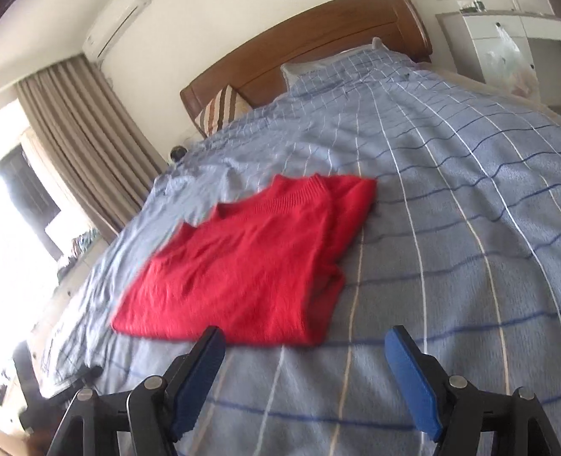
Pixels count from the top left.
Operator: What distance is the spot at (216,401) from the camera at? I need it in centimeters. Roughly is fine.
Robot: approx. 15 cm
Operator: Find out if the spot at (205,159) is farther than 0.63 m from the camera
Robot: yep
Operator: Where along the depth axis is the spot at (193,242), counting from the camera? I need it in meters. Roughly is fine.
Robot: approx. 0.41 m
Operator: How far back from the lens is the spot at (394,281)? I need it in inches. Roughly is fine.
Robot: approx. 7 in
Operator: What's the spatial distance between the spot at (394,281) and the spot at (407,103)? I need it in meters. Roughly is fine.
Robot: approx. 0.45 m
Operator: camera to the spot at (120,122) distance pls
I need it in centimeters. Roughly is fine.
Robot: approx. 210 cm
